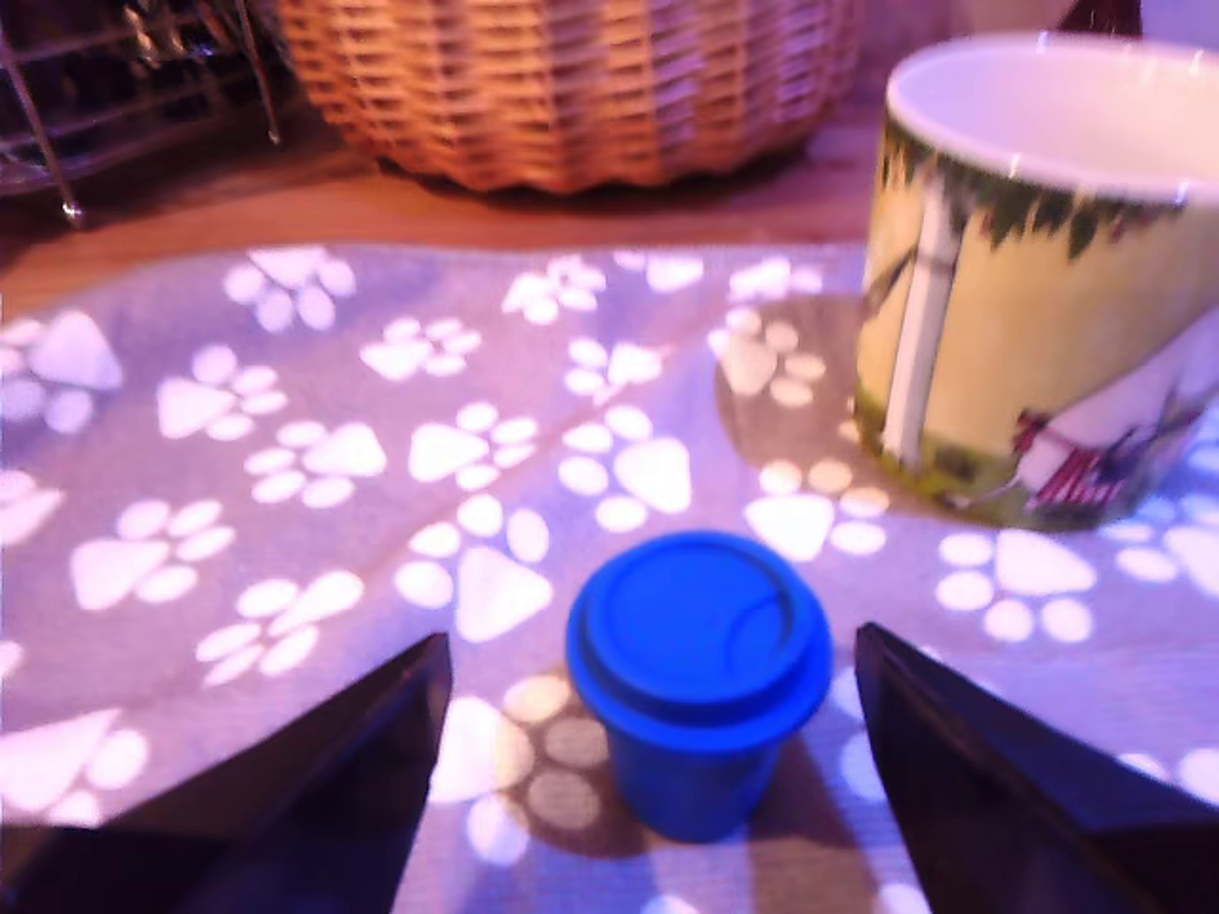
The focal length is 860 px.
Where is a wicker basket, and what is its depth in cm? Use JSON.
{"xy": [564, 96], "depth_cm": 27.5}
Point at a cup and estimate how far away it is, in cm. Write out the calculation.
Pixel: (699, 652)
Opposite edges: (605, 723), (827, 628)
Size in pixels = √((827 − 605)² + (723 − 628)²) = 241 px
True size ≈ 3.3 cm
Depth = focal length × true size / size in pixels = 860 × 3.3 / 241 = 11.8 cm
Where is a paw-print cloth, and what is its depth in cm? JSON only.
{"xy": [294, 461], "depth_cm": 20.5}
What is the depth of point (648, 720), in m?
0.108
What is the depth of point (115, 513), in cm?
19.3
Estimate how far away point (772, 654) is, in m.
0.111
